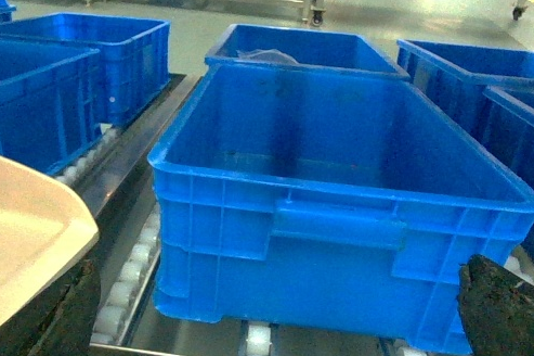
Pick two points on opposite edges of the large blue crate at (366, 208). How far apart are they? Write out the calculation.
Physical size ≈ 29.8 cm
Edges: (155, 181), (529, 229)
Size in pixels = √((529 - 155)² + (229 - 181)²) = 377 px
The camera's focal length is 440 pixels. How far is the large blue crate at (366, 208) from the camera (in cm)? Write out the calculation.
Distance from the camera = focal length × physical size / size in pixels = 440 × 29.8 / 377 = 34.8 cm
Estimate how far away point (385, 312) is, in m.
0.392
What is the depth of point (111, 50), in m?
0.803
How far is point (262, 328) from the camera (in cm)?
42.4
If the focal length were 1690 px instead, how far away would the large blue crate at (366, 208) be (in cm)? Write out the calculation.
Distance from the camera = focal length × physical size / size in pixels = 1690 × 29.8 / 377 = 133.6 cm
